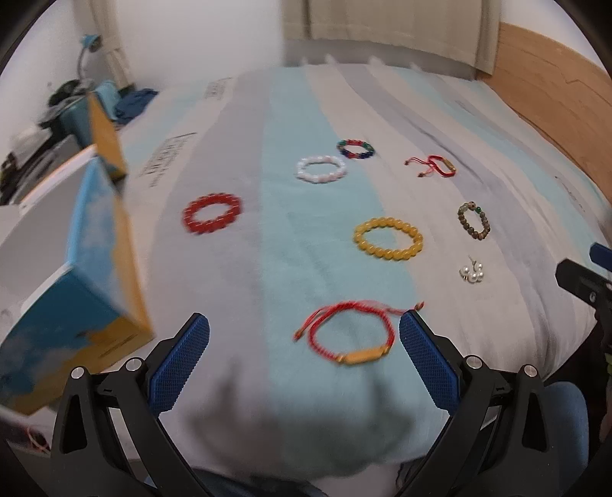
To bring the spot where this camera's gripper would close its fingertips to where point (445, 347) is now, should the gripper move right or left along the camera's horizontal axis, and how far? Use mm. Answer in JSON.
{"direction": "right", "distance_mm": 54}

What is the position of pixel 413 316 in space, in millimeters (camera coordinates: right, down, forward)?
(51, 30, 98)

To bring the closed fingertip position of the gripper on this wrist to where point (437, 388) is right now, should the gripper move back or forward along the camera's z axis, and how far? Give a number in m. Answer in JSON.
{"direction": "back", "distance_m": 0.066}

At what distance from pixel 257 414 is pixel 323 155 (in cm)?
36.0

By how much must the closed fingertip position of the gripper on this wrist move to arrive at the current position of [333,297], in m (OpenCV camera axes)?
(0.026, 0.006, 0.075)

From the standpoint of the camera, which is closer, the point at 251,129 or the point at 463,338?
the point at 463,338

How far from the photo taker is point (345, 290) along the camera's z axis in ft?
0.686

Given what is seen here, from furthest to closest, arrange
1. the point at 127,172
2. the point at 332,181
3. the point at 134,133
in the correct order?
the point at 134,133 > the point at 127,172 > the point at 332,181

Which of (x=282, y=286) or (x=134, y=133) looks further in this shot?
(x=134, y=133)

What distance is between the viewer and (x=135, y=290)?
195 millimetres

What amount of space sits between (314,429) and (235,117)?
2.143 feet

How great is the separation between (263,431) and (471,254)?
0.275 meters

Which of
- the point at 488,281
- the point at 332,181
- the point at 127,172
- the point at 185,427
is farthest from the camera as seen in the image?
the point at 127,172

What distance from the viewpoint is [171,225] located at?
10.59 inches

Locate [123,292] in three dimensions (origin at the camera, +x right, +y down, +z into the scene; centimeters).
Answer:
(-16.1, 3.7, 16.2)

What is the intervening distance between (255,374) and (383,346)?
0.105 m

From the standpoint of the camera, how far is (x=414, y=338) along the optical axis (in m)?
0.091

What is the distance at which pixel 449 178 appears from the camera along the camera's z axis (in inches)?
12.26

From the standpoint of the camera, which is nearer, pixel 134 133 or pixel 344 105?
pixel 344 105

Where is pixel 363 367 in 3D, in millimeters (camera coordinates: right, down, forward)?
(47, 92, 165)

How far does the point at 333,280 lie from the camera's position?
0.710 ft

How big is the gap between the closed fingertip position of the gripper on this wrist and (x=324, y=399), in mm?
82

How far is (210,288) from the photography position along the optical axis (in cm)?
21.5

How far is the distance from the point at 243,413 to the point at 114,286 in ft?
0.486

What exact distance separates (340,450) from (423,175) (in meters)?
0.357

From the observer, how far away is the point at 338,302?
7.91 inches

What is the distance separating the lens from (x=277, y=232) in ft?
0.837
